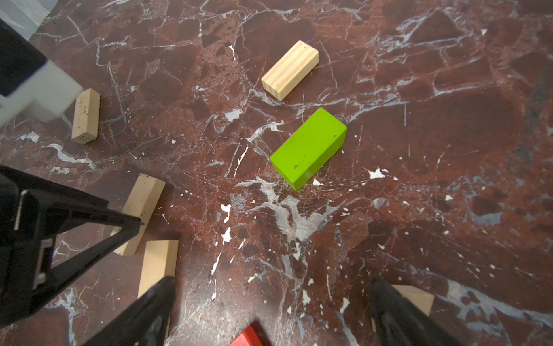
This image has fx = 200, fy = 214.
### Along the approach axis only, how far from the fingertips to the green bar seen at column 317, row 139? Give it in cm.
9.1 cm

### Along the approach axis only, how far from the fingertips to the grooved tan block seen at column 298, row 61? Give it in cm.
17.2 cm

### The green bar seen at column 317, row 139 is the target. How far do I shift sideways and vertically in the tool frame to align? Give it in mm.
41 mm to the right, 39 mm up

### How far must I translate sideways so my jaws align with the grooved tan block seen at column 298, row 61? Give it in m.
0.034 m to the right

